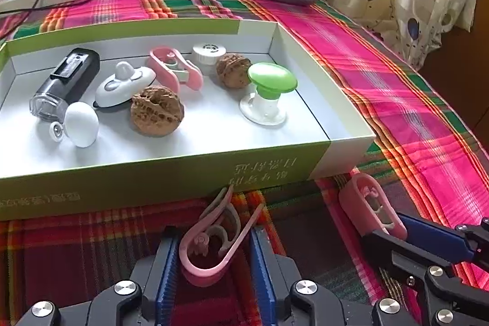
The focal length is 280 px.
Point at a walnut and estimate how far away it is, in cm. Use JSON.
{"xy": [155, 113], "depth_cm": 15.0}
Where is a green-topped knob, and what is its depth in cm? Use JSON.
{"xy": [270, 81], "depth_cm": 16.5}
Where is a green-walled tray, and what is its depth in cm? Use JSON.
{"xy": [124, 183], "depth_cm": 11.6}
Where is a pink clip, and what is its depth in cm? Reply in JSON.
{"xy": [214, 240], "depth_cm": 12.9}
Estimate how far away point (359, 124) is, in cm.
15.3
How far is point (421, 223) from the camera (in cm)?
12.3
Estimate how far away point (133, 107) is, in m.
0.151
